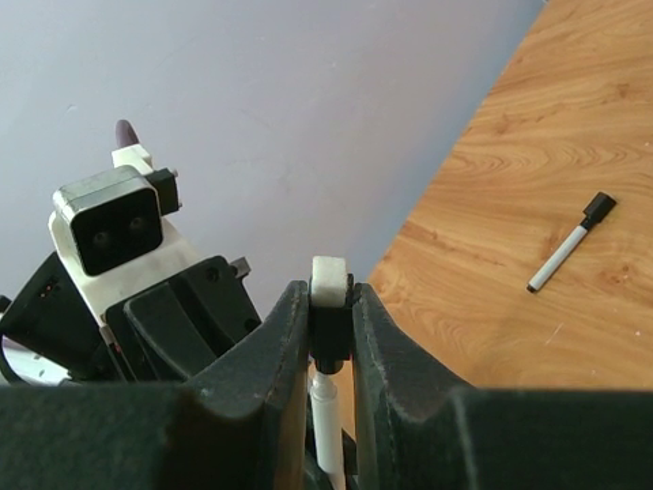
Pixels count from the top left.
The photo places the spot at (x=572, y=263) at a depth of 0.44 m.
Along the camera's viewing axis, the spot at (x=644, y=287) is 0.37 m out.
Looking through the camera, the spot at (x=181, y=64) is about 0.73 m away.
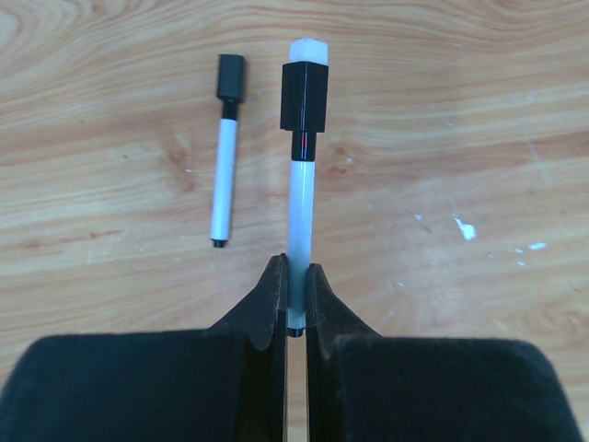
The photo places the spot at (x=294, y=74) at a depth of 0.12 m.
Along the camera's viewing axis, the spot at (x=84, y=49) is 0.20 m out.
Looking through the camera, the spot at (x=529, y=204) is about 0.20 m away.
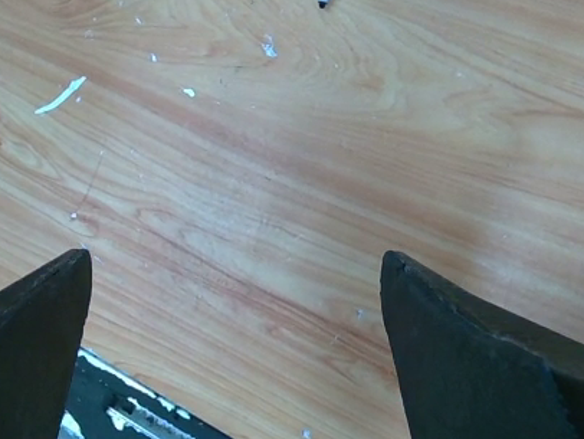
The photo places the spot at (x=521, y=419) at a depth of 0.08 m.
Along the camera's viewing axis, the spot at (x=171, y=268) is 0.26 m out.
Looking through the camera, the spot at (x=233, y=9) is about 0.26 m away.
